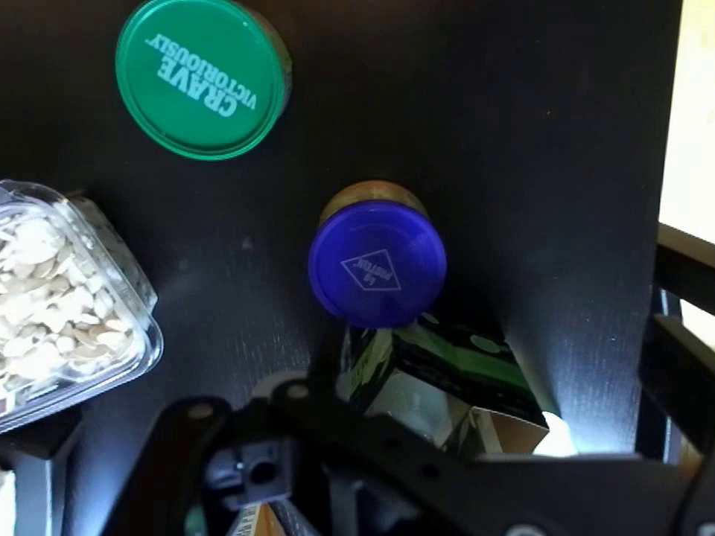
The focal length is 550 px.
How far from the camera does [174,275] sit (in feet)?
1.380

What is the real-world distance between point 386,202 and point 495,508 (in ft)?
0.876

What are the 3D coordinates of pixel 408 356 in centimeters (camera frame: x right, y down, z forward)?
(3.2, 5.5, 33.6)

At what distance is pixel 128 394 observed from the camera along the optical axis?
1.516 ft

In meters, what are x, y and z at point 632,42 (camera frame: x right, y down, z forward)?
(0.184, -0.151, 0.354)

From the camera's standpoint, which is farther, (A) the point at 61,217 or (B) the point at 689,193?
(B) the point at 689,193

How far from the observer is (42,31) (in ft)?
1.178

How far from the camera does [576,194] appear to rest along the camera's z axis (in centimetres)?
39.3

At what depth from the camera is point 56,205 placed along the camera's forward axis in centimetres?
35.0

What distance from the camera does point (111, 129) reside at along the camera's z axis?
14.98 inches

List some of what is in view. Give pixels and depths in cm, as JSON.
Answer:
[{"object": "blue lid", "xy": [377, 257], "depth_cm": 34.4}]

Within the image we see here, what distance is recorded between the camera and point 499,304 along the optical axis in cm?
42.6

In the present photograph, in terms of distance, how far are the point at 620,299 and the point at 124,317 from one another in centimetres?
36.8

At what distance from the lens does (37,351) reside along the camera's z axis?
15.03 inches

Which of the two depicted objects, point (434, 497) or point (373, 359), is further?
point (373, 359)

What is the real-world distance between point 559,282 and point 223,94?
0.916ft

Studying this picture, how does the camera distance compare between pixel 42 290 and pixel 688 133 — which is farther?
pixel 688 133

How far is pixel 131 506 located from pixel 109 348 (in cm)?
31.9
